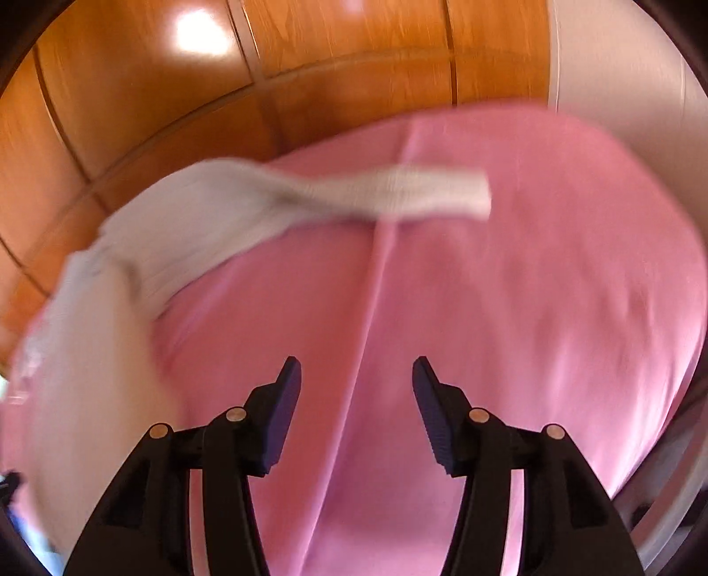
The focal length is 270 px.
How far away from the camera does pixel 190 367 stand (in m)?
0.182

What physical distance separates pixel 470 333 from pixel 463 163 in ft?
0.727

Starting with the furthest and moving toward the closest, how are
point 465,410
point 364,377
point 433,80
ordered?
point 433,80
point 364,377
point 465,410

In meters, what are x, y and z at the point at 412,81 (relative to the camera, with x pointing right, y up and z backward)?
(0.112, 0.392, -0.381)

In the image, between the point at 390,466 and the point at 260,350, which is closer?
the point at 390,466

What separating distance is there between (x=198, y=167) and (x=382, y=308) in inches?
8.42

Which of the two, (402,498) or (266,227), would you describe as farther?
(266,227)

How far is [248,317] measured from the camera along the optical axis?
203 millimetres

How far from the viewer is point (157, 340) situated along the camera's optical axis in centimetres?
20.2

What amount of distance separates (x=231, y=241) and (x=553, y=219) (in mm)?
331

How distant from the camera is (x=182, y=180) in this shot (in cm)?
21.0

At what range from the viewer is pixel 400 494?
4.50 inches

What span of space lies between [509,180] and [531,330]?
19.2 centimetres

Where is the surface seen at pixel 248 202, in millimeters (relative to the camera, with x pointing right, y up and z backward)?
(-101, 89, -242)

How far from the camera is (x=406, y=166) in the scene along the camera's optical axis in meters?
0.290

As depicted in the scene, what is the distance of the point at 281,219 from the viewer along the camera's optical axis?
0.830ft

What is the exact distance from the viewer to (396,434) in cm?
13.5

